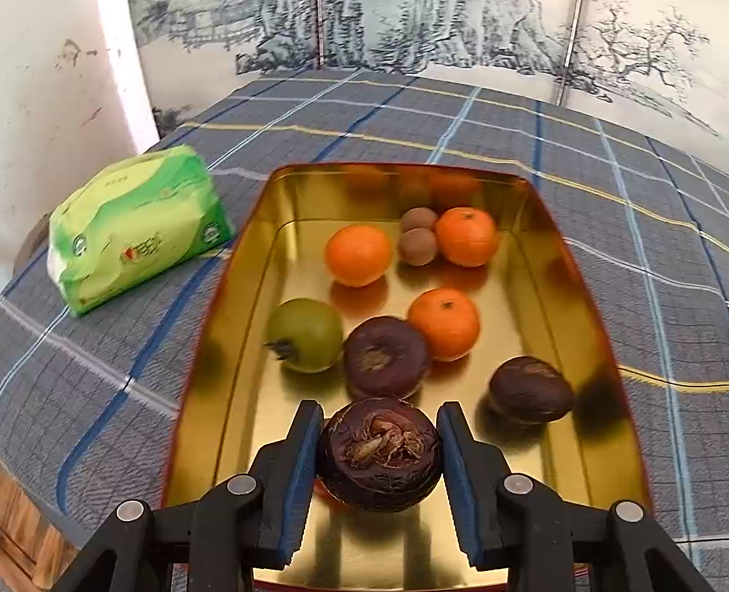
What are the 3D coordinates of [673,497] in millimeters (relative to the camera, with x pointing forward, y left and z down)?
(132, -164, 105)

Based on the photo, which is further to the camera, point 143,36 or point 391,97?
point 143,36

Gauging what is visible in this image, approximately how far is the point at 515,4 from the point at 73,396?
2.697 feet

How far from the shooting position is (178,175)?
236 millimetres

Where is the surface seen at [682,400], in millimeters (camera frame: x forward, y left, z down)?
(171, -198, 63)

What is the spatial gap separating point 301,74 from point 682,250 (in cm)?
63.6

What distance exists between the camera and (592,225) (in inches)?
11.41

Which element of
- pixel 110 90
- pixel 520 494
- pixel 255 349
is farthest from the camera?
pixel 110 90

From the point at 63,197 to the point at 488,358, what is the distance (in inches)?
39.17

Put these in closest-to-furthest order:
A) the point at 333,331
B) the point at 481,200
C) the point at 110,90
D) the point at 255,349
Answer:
the point at 333,331
the point at 255,349
the point at 481,200
the point at 110,90

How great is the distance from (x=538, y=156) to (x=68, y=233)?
0.45 metres

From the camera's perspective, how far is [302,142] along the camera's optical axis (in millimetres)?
383

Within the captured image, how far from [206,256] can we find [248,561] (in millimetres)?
226

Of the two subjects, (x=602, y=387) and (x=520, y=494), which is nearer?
(x=520, y=494)

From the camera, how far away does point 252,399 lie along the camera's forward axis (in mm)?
182

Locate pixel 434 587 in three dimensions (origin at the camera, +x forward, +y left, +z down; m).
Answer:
(0.121, -0.027, 0.119)

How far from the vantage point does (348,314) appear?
221mm

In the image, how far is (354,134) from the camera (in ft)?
1.29

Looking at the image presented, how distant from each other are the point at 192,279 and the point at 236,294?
7.3 centimetres

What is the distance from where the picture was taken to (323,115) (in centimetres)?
44.1

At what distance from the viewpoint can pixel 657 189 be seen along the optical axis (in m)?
0.36

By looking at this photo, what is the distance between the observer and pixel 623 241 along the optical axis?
278 millimetres

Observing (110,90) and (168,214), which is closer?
(168,214)
